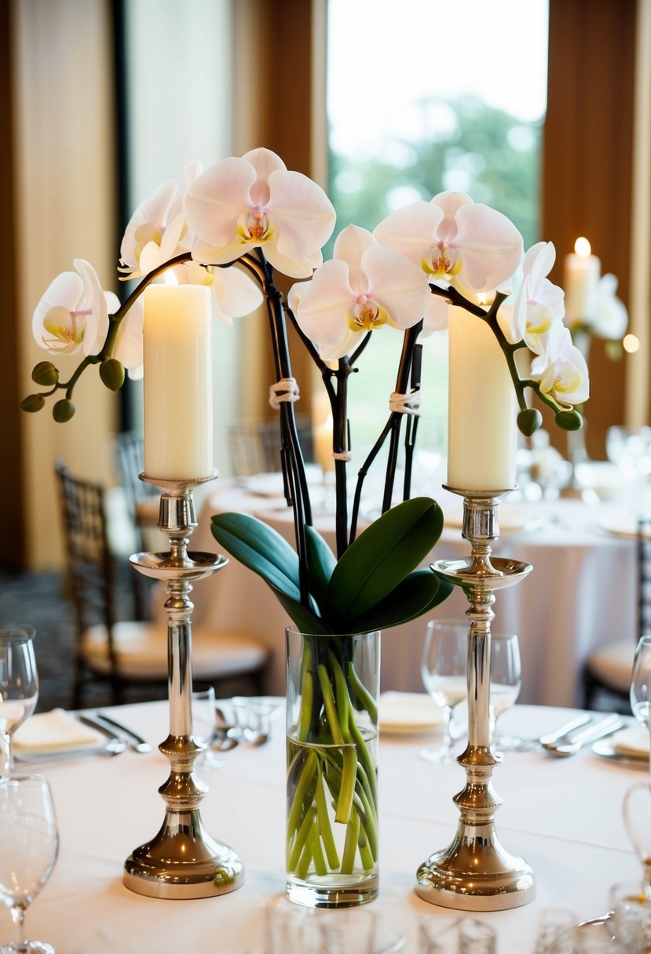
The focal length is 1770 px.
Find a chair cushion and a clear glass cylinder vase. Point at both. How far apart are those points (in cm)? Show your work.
Chair cushion: at (154, 650), depth ~ 358.2 cm
Clear glass cylinder vase: at (331, 768), depth ~ 157.5 cm
Offset across the image ~ 36.3 cm
Depth offset = 358.2 - 157.5 = 200.7 cm
Total distance = sqrt(offset across the image**2 + depth offset**2) = sqrt(36.3**2 + 200.7**2) = 204.0 cm
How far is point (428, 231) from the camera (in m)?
1.550
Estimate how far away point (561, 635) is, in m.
3.389
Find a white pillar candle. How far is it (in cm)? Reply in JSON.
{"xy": [177, 383], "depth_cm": 164.9}
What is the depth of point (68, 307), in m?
1.638
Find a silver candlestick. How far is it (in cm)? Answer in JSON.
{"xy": [478, 799], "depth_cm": 163.2}
